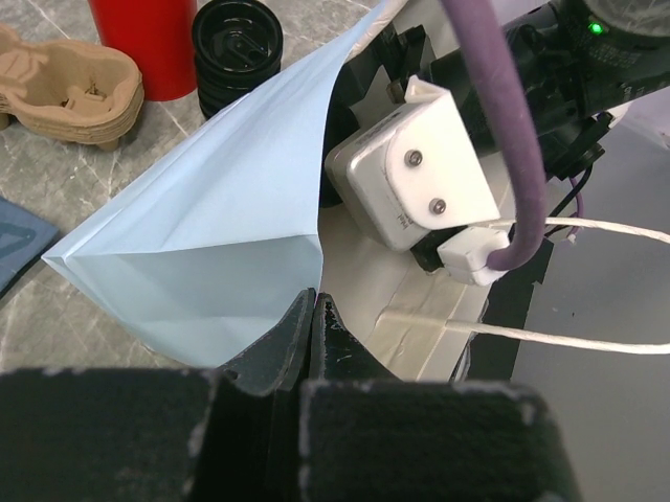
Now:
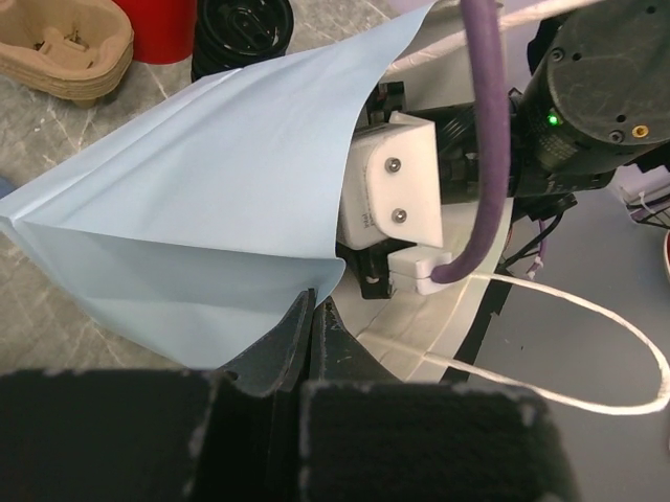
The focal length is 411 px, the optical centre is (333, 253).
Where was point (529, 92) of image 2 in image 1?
moved
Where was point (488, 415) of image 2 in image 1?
on the gripper
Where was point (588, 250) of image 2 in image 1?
[633, 204]
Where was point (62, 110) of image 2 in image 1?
[91, 156]
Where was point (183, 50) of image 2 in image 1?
[189, 83]
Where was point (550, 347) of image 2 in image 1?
[605, 310]
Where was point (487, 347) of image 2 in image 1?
[534, 318]
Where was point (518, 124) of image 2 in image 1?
moved
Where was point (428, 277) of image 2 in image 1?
moved
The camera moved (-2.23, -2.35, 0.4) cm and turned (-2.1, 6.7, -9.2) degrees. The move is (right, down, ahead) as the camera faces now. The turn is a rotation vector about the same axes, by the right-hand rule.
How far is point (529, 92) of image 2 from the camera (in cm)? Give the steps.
In image 1: it moved, so can't triangulate
Depth ≈ 16.4 cm
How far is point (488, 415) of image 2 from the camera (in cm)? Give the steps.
In image 1: it moves with the camera, so can't triangulate
Depth ≈ 3.2 cm
